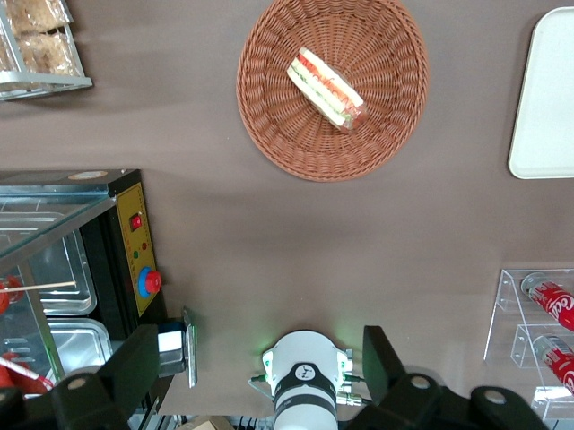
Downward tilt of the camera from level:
70°
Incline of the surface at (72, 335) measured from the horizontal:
2°
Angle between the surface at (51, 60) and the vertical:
82°
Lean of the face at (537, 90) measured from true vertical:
89°
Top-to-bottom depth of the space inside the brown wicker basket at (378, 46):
4.7 centimetres
